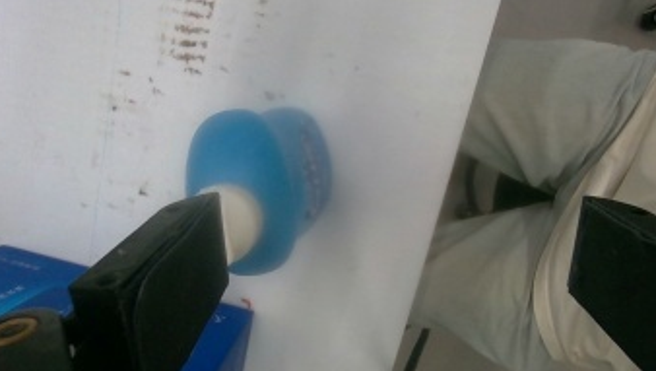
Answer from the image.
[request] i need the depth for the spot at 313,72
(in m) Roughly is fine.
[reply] 0.35 m.
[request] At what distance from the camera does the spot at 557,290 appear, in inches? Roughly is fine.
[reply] Its depth is about 17 in.
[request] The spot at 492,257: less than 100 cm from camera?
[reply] yes
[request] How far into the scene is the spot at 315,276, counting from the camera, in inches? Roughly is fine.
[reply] Somewhere near 15 in.
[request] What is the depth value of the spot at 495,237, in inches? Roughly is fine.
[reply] That's 20 in.
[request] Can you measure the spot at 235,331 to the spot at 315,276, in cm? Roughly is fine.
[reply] roughly 8 cm
